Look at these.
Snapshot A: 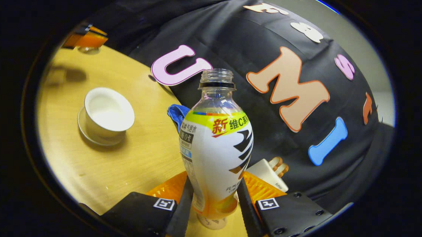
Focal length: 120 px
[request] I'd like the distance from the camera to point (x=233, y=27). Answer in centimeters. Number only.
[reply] 52.9
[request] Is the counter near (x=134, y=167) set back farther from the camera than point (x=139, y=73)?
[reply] no
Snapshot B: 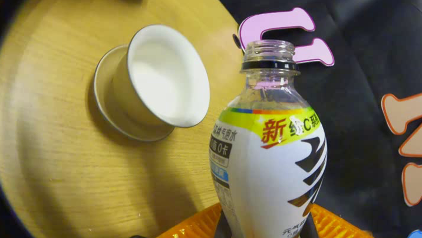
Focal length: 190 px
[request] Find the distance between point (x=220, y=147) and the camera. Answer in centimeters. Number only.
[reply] 8.2
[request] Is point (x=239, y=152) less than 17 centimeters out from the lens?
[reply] yes
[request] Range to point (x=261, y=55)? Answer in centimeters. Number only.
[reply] 8.6
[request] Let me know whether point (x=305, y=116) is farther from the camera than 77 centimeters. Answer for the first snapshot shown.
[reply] no
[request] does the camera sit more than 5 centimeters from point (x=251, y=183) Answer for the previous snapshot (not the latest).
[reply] yes
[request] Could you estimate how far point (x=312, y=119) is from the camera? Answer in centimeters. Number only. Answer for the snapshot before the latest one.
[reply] 44.6
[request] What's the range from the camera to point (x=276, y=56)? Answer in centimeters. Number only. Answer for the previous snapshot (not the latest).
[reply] 48.2
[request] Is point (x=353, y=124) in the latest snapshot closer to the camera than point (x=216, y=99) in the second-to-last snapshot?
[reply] no
